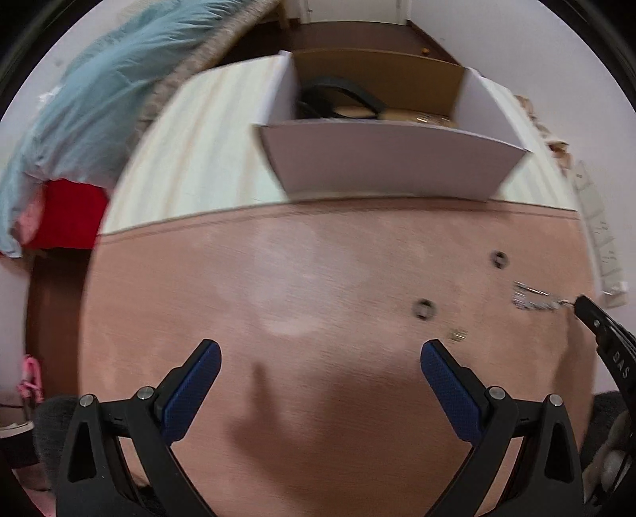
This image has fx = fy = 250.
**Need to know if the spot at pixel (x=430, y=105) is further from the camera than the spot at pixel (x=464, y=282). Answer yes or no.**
yes

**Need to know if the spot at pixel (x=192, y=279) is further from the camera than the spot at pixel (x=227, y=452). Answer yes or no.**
yes

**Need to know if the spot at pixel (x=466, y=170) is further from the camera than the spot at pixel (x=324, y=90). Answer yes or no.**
no

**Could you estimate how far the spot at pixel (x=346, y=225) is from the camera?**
6.8 inches

